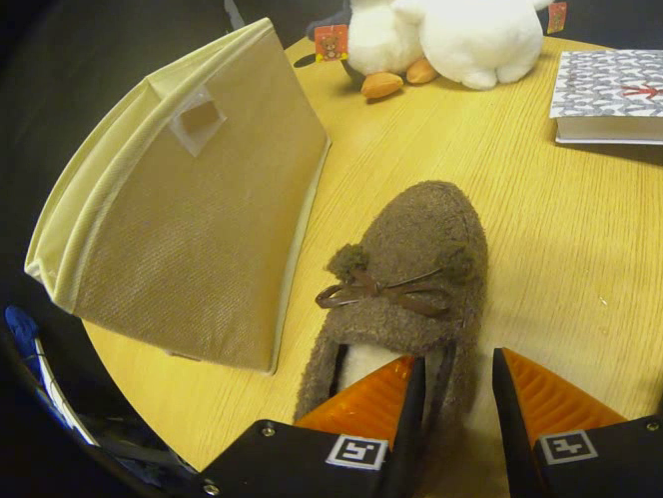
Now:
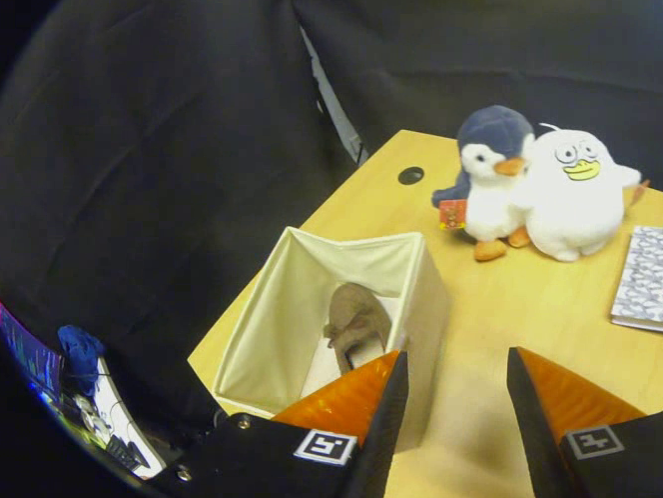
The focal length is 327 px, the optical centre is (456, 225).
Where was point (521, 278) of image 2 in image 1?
[423, 110]
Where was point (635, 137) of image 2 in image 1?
hidden
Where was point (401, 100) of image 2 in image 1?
[307, 9]
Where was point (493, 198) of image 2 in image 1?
[377, 17]
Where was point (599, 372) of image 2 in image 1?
[555, 204]
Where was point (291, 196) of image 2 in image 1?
hidden
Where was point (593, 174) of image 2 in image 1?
out of view
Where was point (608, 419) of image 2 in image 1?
on the gripper
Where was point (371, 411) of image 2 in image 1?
on the gripper
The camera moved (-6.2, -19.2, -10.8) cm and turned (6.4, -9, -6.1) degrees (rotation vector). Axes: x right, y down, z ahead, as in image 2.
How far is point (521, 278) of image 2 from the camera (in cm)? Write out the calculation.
Match in image 1: (423, 110)
Lens distortion: too large to triangulate
Depth ≈ 46.0 cm
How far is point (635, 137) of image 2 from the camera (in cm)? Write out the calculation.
Match in image 1: hidden, so can't triangulate
Depth ≈ 57.2 cm
